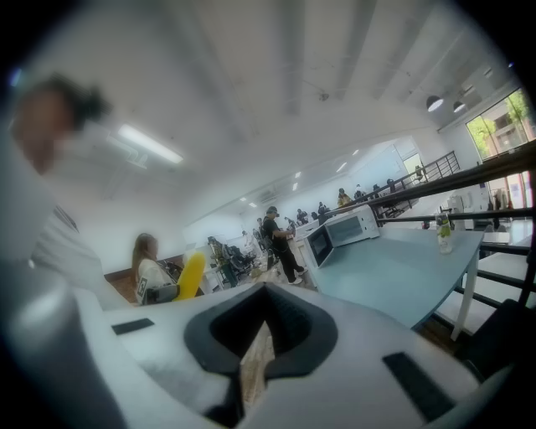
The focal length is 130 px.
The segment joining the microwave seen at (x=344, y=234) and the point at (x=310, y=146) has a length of 2.40 m.
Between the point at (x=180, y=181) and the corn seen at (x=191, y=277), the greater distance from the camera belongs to the point at (x=180, y=181).
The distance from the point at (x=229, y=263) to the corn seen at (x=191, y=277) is 3.13 m.
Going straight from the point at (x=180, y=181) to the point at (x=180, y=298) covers 3.62 m.
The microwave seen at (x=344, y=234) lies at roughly 1.02 m from the camera.
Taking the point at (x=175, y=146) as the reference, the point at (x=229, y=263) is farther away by 1.18 m.
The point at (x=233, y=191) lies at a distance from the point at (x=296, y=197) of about 3.48 m.
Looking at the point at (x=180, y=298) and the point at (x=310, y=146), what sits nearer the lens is the point at (x=180, y=298).
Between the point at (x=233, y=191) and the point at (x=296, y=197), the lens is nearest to the point at (x=233, y=191).
